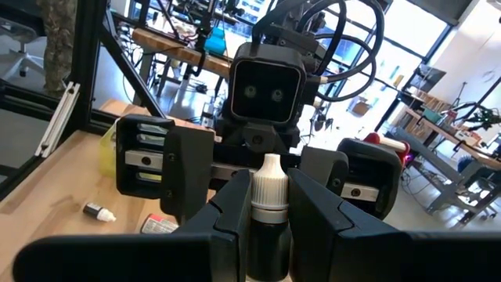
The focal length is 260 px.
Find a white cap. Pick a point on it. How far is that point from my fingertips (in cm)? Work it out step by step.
Where the fingertips would meet: pixel (273, 182), depth ≈ 10.9 cm
White cap: pixel (270, 182), depth ≈ 9.5 cm
Forward = object depth - fingertip depth = 9.5 - 10.9 = -1.4 cm
Right of the fingertips ≈ -0.3 cm
Down from the fingertips ≈ -0.2 cm
Distance = √(forward² + right² + down²) = √((-1.4)² + (-0.3)² + (-0.2)²) = 1.4 cm
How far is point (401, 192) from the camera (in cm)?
322.4
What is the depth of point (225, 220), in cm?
6.4
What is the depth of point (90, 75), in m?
0.495
